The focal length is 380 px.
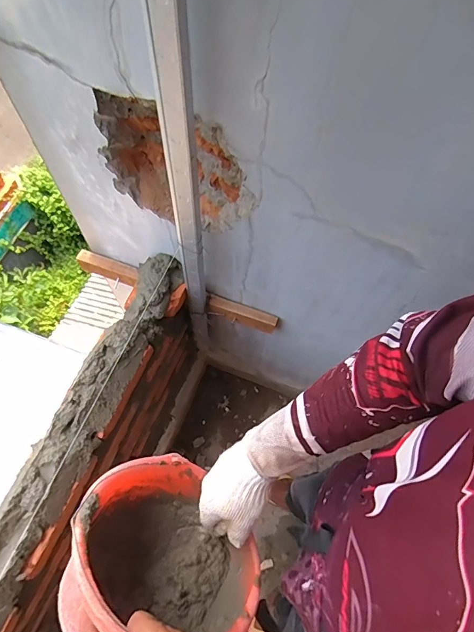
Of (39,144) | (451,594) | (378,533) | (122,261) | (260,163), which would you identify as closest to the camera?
(451,594)

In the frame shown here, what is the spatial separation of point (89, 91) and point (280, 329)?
63.3cm

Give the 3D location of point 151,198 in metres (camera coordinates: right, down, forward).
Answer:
(-0.160, -0.221, 0.720)

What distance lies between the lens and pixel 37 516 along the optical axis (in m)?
0.613

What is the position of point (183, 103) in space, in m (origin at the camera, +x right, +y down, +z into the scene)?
(-0.060, -0.237, 0.426)

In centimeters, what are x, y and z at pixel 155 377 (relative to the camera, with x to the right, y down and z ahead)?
(-19.1, 14.3, 90.1)

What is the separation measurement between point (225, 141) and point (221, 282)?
0.385 m

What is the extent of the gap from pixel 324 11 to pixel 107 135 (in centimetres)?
37.5

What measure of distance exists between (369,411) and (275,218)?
1.099 ft

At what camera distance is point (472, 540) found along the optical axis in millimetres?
211

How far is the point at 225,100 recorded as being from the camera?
46.0cm

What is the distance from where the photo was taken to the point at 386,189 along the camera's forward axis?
1.636ft

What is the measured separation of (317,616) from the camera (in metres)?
0.407

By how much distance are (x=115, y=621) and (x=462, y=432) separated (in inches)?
14.17

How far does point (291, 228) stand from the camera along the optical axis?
61.2cm

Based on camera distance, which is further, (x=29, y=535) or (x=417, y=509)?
(x=29, y=535)

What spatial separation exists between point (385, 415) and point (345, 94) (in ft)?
1.129

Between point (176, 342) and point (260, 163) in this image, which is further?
point (176, 342)

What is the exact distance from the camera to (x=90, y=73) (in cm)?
49.4

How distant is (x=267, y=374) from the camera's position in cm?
133.2

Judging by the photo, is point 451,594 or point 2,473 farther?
point 2,473

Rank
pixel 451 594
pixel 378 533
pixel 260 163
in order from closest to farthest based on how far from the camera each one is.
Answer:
pixel 451 594
pixel 378 533
pixel 260 163

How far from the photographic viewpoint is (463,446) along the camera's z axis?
0.267 metres
